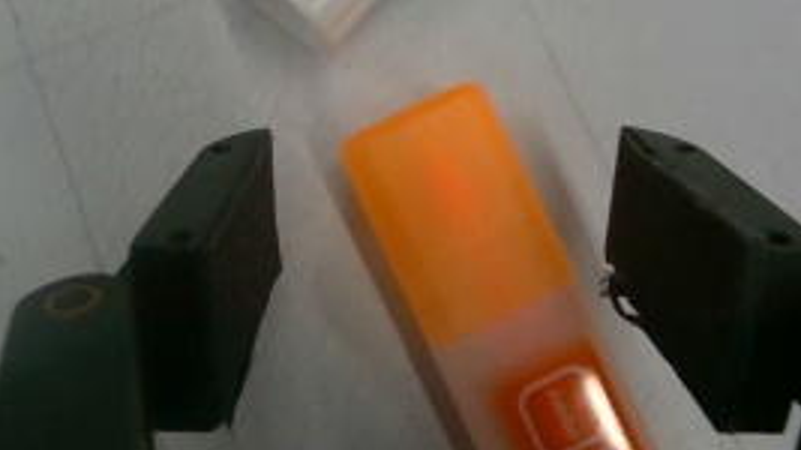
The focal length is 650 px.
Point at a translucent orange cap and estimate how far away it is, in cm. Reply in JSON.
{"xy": [472, 250], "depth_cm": 10.2}
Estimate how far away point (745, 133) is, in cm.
12.6
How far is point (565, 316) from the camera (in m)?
0.101
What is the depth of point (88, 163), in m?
0.122
